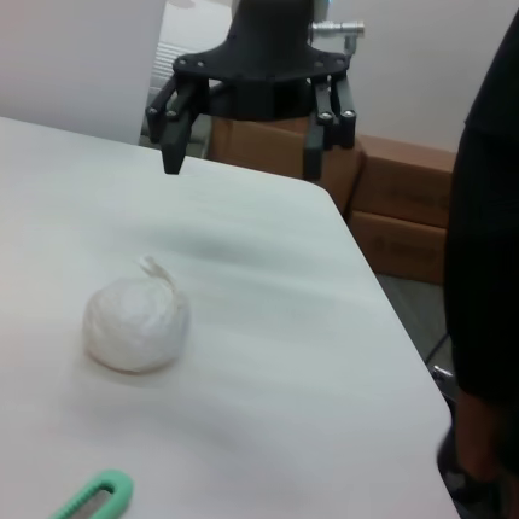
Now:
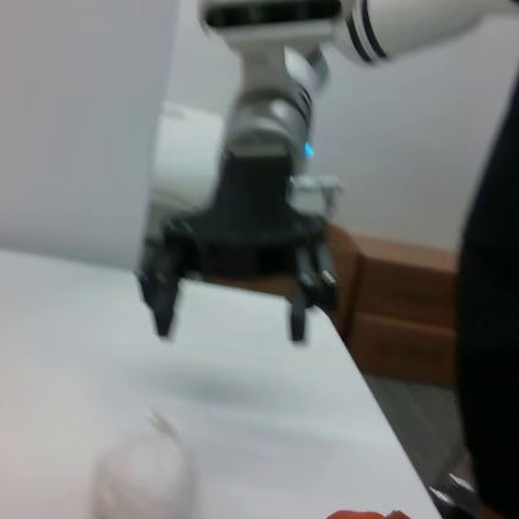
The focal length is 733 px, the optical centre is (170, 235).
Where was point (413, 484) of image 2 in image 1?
[405, 342]
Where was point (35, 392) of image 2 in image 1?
[28, 243]
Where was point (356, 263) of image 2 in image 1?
[358, 162]
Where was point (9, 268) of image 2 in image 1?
[2, 130]
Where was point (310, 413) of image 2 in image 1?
[305, 276]
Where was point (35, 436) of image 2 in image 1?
[27, 281]
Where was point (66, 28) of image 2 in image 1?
out of view
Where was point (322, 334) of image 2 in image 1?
[321, 207]
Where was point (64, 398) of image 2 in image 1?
[57, 250]
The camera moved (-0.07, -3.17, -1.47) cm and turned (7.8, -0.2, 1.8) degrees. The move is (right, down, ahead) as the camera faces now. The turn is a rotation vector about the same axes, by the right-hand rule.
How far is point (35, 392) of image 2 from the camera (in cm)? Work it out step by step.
In image 1: (28, 243)
Lens distortion: small
Without the rotation = (28, 243) rotated by (-7.8, 0.2, -1.8) degrees = (31, 348)
Disparity in y = 348 − 392 = -44 px
Pixels from centre = 348 − 235 = 113 px
Depth = (focal length × move down − pixels from centre × move ahead) ÷ disparity = (733 × (-3.17) − 113 × (-1.47)) ÷ (-44) = (-2323.61 − (-166.11)) ÷ (-44) = -2157.5 ÷ (-44) = 49.0 cm
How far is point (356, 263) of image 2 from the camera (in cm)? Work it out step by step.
In image 1: (358, 162)
Lens distortion: small
Without the rotation = (358, 162) rotated by (-7.8, 0.2, -1.8) degrees = (359, 256)
Disparity in y = 256 − 263 = -7 px, too small to triangulate
Depth ≈ 265.0 cm
